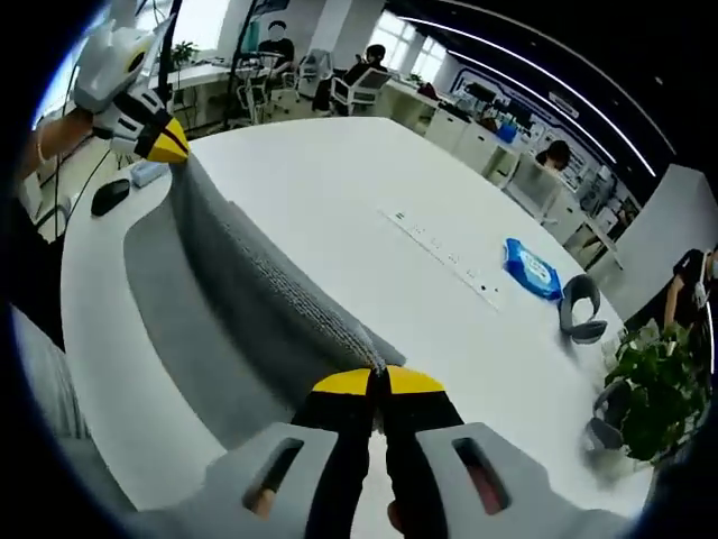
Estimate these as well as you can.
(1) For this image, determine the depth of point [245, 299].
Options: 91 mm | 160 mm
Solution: 160 mm
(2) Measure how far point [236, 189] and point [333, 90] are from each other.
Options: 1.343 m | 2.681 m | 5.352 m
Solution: 2.681 m
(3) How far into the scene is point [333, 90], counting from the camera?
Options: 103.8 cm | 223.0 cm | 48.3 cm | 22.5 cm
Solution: 223.0 cm
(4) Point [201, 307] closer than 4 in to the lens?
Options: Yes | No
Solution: No
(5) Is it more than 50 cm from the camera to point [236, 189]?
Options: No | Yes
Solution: No
